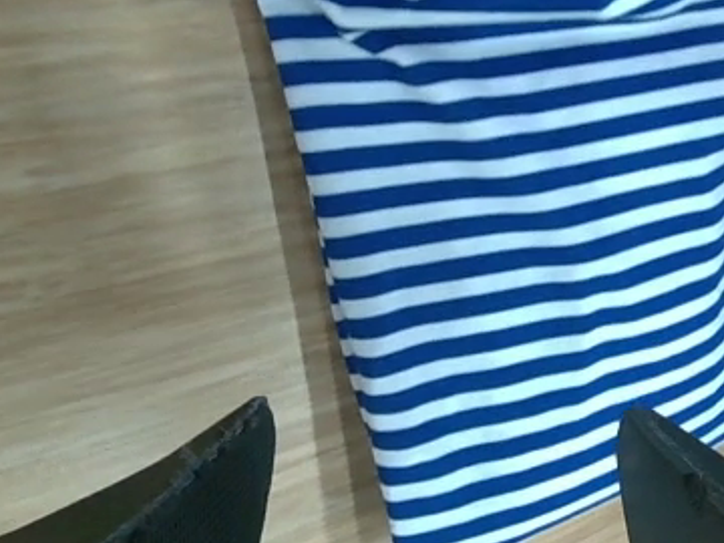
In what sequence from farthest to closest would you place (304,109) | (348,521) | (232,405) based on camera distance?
(348,521) > (232,405) > (304,109)

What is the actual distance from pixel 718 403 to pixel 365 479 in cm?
11.0

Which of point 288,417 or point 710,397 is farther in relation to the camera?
point 710,397

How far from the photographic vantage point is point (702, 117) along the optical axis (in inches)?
7.92

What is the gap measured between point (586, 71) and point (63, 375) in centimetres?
13.8

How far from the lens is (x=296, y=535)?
211 millimetres

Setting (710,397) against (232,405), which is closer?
(232,405)

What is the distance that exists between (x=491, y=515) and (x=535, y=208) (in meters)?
0.080

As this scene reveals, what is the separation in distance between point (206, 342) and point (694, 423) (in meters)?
0.143

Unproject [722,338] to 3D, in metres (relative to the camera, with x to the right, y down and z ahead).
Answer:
(0.107, 0.020, 0.223)

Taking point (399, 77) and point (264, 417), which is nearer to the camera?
point (264, 417)

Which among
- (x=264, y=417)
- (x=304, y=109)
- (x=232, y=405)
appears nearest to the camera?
(x=264, y=417)

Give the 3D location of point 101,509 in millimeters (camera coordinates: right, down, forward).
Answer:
(-30, 28, 94)

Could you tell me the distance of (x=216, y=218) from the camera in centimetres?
18.6

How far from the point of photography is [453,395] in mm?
193

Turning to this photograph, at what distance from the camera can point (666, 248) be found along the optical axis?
20.2 centimetres

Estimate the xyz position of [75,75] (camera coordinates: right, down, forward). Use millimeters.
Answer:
(-57, -39, 169)

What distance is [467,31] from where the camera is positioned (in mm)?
177

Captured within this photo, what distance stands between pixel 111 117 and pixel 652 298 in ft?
0.452

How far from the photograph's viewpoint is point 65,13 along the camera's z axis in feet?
0.546

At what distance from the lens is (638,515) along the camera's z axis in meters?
0.124

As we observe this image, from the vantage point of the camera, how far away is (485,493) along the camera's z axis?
19.9 cm

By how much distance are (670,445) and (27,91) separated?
138mm
